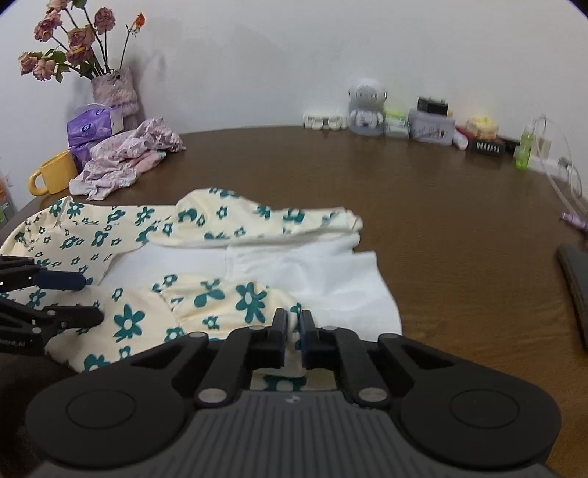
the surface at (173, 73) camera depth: 0.594 m.
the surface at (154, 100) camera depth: 0.648 m.
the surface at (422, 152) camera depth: 0.485 m.
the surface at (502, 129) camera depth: 0.528 m.
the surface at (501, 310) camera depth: 0.186 m.
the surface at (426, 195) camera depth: 0.341 m.
